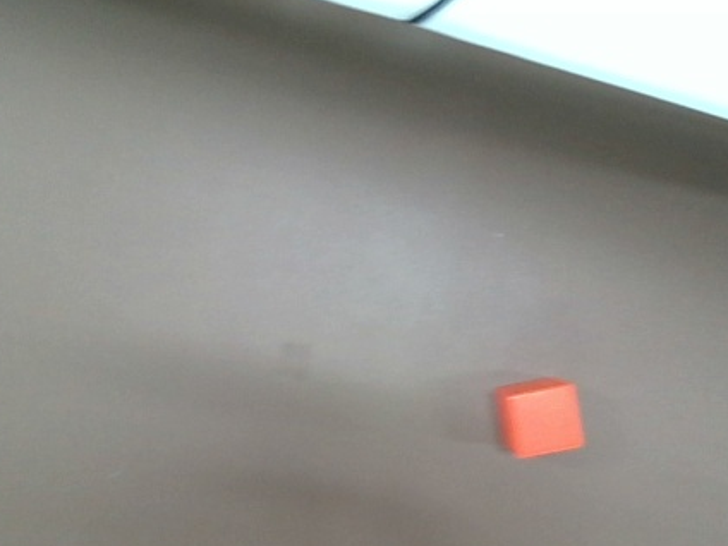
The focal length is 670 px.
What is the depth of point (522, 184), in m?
0.536
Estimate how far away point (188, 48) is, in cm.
52.8
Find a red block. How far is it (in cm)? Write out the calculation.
Location: (539, 409)
Edges: (502, 424), (580, 410)
Span in the image = sqrt((580 - 502)^2 + (424 - 410)^2) = 79 px
True span: about 5.9 cm
Depth = focal length * true span / span in the image = 670 * 5.9 / 79 = 50.0 cm
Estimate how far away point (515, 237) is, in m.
0.539
